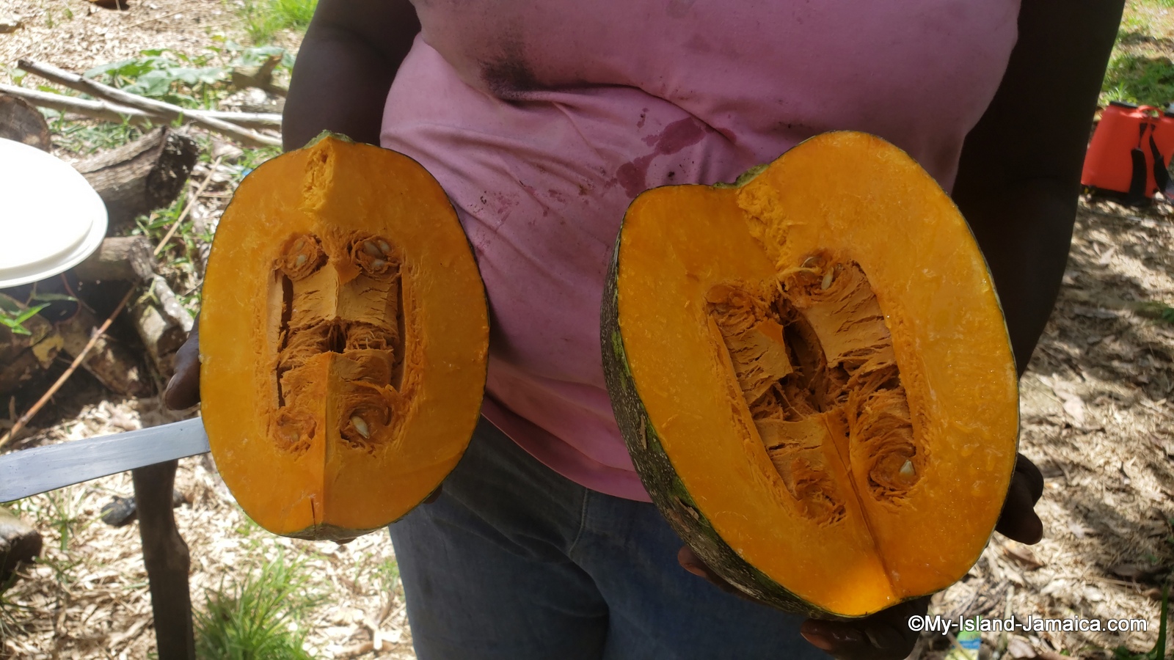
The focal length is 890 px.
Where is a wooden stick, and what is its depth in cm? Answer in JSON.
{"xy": [146, 105], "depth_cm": 150.6}
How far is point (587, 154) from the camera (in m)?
0.495
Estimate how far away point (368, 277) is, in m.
0.576
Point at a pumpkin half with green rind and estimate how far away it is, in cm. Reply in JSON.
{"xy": [816, 375], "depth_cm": 52.3}
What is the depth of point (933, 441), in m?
0.475
